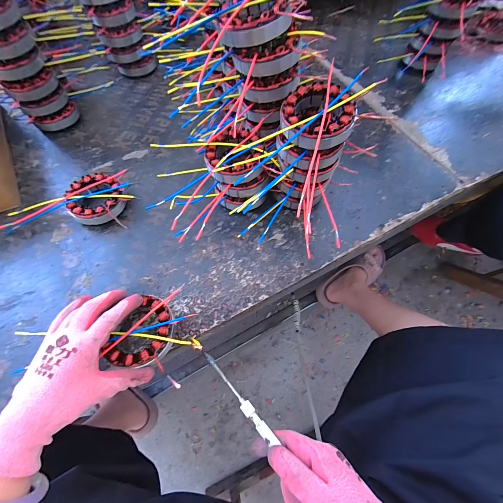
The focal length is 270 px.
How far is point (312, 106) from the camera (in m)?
0.30
